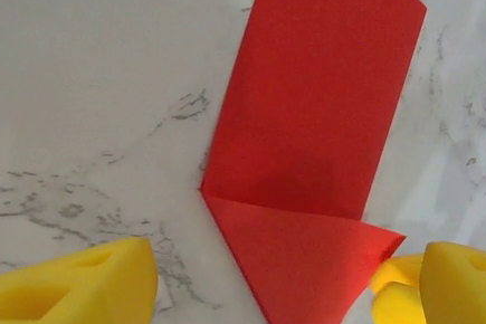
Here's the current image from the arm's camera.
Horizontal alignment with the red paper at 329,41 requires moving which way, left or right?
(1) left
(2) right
(2)
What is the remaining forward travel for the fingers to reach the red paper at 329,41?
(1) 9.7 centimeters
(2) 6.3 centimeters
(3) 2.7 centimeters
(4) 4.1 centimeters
(1)
